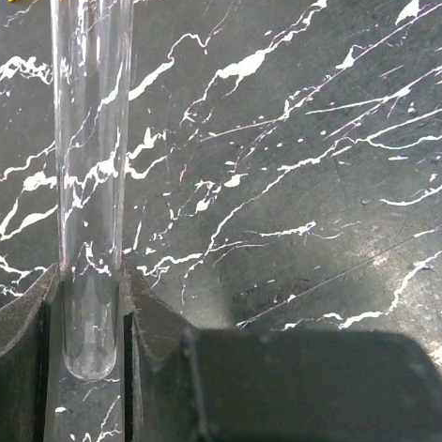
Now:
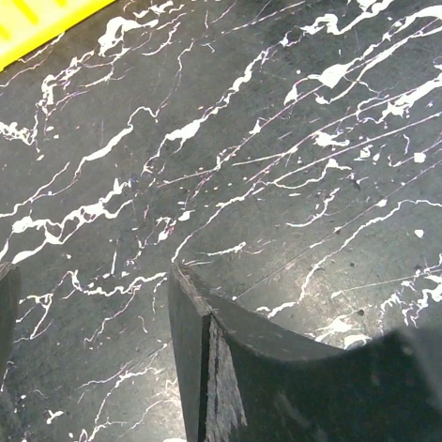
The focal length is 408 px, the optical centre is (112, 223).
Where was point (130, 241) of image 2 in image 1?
[160, 210]
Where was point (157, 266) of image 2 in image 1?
[191, 244]
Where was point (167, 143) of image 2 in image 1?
[218, 82]
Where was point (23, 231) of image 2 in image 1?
[35, 189]
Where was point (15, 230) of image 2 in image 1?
[26, 187]
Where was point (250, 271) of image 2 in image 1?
[318, 263]
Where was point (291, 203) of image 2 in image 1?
[391, 170]
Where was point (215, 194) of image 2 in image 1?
[278, 153]
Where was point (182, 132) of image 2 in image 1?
[239, 68]
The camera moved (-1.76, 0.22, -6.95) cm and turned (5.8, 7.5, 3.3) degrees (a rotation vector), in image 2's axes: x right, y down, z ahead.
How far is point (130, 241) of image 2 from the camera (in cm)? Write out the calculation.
In image 1: (160, 210)
Lens distortion: small
With the camera's turn undone = (160, 210) rotated by (-5.8, -7.5, -3.3) degrees = (107, 250)
Disparity in x = 107 - 130 = -23 px
Pixels from centre = 107 - 112 = -5 px
Depth = (focal length · move right - pixels from centre · move ahead) / disparity = (408 · (-1.76) - (-5) · (-6.95)) / (-23) = (-718.08 - 34.75) / (-23) = -752.83 / (-23) = 32.7 cm
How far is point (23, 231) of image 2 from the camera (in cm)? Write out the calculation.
In image 1: (35, 189)
Lens distortion: small
With the camera's turn undone = (35, 189) rotated by (-5.8, -7.5, -3.3) degrees = (-22, 236)
Disparity in x = -22 - 23 = -45 px
Pixels from centre = -22 - 112 = -134 px
Depth = (focal length · move right - pixels from centre · move ahead) / disparity = (408 · (-1.76) - (-134) · (-6.95)) / (-45) = (-718.08 - 931.3) / (-45) = -1649.38 / (-45) = 36.7 cm
